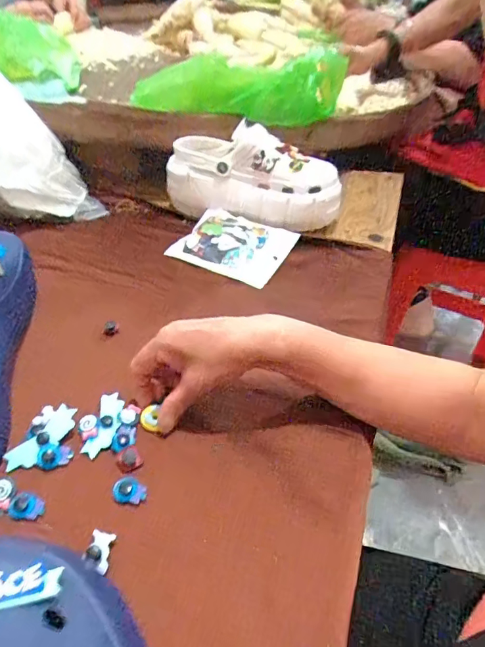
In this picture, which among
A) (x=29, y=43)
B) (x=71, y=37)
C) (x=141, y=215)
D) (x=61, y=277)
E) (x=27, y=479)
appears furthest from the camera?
(x=71, y=37)

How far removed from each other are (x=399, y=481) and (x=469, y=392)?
0.718 metres

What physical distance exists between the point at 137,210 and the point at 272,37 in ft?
2.935

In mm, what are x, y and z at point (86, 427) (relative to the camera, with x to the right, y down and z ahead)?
(-131, 88, 384)

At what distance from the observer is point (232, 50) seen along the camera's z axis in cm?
123.4

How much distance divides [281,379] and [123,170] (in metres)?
0.481

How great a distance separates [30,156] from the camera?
62.3 cm

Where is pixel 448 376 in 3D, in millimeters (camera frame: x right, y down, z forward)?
(174, 45, 387)

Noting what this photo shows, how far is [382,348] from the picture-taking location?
39.4 centimetres

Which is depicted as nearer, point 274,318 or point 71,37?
point 274,318

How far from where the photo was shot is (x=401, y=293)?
1.016m

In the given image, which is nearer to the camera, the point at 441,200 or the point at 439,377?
the point at 439,377

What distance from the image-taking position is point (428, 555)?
3.095 feet

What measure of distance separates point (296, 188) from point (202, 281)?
0.184 meters

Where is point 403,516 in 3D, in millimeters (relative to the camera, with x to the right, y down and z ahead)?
(344, 413, 979)

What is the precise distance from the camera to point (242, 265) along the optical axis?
572 millimetres

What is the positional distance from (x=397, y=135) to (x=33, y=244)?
2.176 feet

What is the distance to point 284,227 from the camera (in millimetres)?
638

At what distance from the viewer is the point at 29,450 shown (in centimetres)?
36.6

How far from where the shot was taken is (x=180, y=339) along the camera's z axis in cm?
36.7

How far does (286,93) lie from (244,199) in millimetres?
168

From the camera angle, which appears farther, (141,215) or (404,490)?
(404,490)

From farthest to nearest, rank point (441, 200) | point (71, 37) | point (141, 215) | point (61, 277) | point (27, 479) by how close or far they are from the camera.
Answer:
point (71, 37) → point (441, 200) → point (141, 215) → point (61, 277) → point (27, 479)
